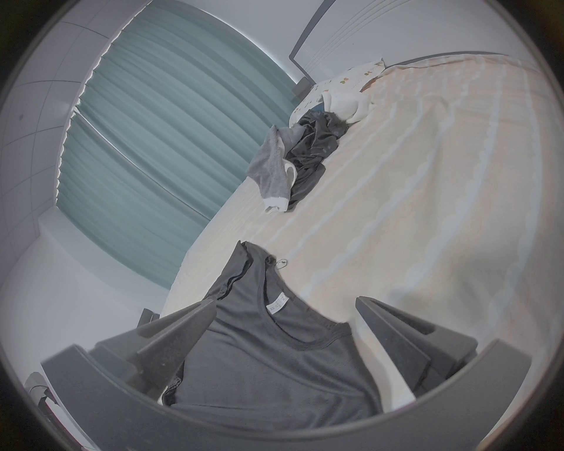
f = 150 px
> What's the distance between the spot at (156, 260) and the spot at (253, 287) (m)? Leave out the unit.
2.385
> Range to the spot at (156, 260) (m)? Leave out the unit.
1.815
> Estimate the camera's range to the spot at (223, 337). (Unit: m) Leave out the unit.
0.237
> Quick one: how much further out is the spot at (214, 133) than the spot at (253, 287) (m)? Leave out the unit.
1.010
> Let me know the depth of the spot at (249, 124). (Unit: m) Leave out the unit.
1.297
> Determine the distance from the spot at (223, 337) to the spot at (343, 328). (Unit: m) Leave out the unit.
0.231
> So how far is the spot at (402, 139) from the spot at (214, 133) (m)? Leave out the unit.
1.560
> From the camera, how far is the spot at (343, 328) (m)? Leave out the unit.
0.124
